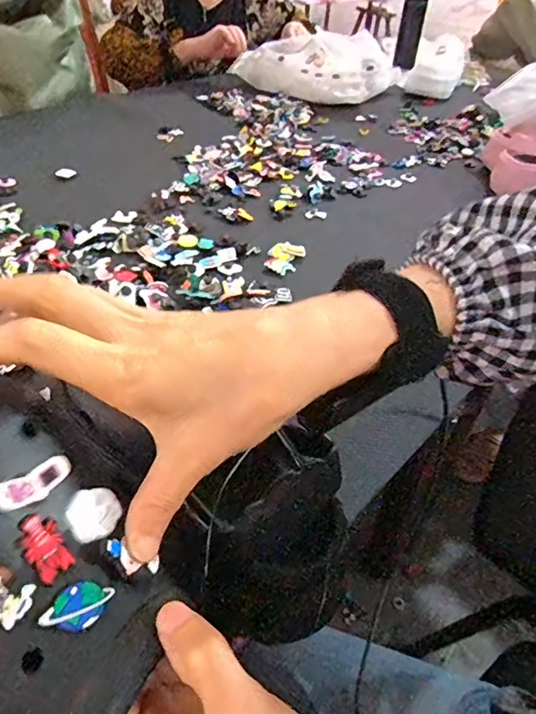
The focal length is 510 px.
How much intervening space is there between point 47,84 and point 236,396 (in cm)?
111.5

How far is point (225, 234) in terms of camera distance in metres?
0.675

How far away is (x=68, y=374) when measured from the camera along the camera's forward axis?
20.6 cm

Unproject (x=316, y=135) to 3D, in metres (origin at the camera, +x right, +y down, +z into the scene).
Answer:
(0.095, -0.435, 0.991)

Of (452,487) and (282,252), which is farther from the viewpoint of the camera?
(452,487)

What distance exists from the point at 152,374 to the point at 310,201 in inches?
24.49

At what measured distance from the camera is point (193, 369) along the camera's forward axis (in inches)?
8.21

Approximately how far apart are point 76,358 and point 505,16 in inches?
64.54

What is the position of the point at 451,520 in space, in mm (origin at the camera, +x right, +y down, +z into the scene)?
(303, 271, 836)

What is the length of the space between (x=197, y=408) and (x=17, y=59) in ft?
3.558

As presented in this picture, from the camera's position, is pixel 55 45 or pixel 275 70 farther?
pixel 275 70

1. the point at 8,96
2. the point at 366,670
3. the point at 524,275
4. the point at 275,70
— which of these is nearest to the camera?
the point at 524,275

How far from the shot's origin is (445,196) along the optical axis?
796 millimetres

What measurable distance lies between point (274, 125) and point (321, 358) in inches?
34.97

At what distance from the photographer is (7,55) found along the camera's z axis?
96.7 centimetres

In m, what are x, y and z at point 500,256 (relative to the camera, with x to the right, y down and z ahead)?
(0.105, -0.045, 0.228)

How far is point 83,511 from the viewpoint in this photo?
0.222 m

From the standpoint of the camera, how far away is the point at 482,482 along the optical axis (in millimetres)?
797

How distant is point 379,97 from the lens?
1.182 meters

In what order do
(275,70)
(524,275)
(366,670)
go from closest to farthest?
(524,275)
(366,670)
(275,70)

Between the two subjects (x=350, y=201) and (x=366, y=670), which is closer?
(x=366, y=670)

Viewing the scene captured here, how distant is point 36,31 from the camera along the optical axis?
98.4 cm

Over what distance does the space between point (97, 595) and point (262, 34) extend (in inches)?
63.88
